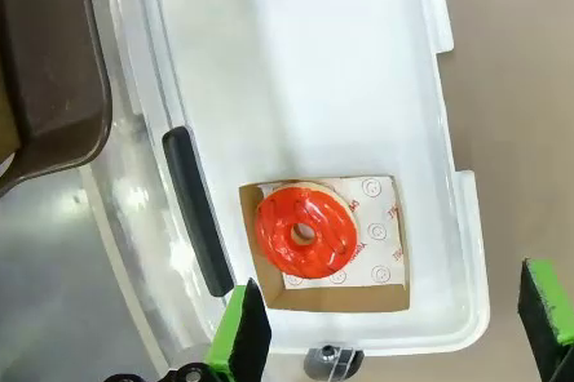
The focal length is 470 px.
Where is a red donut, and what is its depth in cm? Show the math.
Pixel: (317, 253)
Edge pixels: (256, 231), (357, 231)
Span in pixels = 357 - 256 = 101 px
Real span: about 9.2 cm
Distance = focal length * real span / span in pixels = 470 * 9.2 / 101 = 42.8 cm
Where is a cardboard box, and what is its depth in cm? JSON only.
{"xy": [374, 298], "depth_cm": 42.3}
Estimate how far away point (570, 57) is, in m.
0.355
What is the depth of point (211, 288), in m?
0.240
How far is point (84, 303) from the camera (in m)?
1.660
